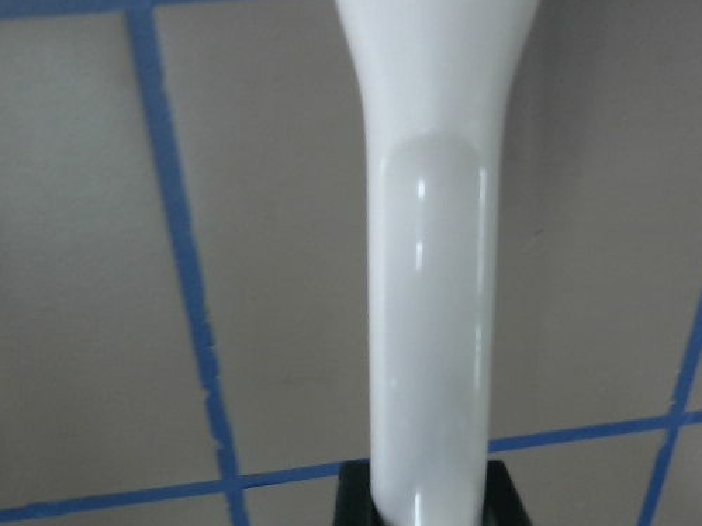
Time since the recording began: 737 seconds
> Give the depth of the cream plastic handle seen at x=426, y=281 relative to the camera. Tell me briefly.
Around 128 millimetres.
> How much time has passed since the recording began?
737 seconds
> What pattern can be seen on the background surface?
Blue lines cross it in a grid, dividing it into greyish panels.
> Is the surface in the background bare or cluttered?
Bare
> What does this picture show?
A glossy white, elongated object that widens towards the top is seen close up in front of a greyish surface with blue grid lines, with dark gripper parts at the bottom edge.
